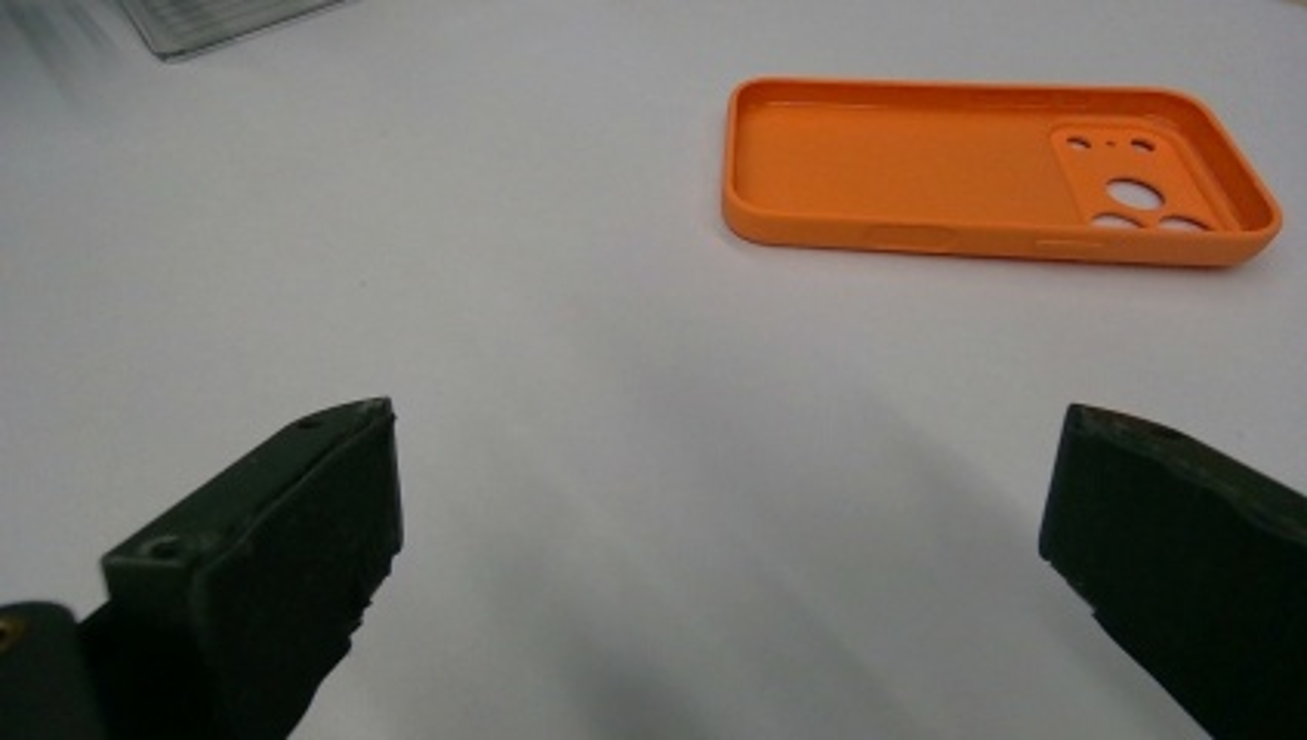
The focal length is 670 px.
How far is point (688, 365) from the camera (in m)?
0.170
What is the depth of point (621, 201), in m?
0.209
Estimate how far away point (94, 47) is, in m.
0.276
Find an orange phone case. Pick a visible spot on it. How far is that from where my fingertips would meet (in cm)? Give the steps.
Where the fingertips would meet: at (706, 408), depth ≈ 11.2 cm
Orange phone case: at (997, 171), depth ≈ 21.1 cm
Ahead = object depth - fingertip depth = 21.1 - 11.2 = 9.9 cm
Right of the fingertips ≈ 10.0 cm
Down from the fingertips ≈ -6.9 cm
Distance = √(ahead² + right² + down²) = √(9.9² + 10.0² + (-6.9)²) = 15.7 cm
